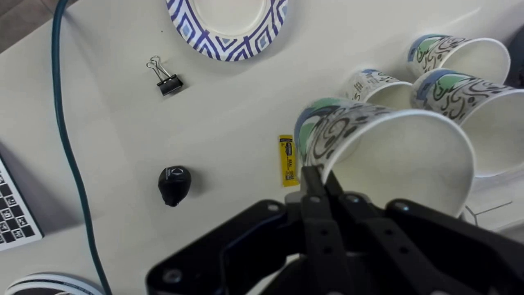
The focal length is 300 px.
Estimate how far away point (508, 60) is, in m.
0.352
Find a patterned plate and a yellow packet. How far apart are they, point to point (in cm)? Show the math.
Patterned plate: pixel (229, 49), depth: about 41.0 cm
Yellow packet: pixel (288, 160), depth: about 53.8 cm
Difference across the image: about 18.1 cm
Depth difference = 53.8 - 41.0 = 12.8 cm
Straight-line distance = sqrt(difference across the image^2 + depth difference^2) = sqrt(18.1^2 + 12.8^2) = 22.2 cm
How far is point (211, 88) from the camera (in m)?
0.466
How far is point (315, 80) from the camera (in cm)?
46.4
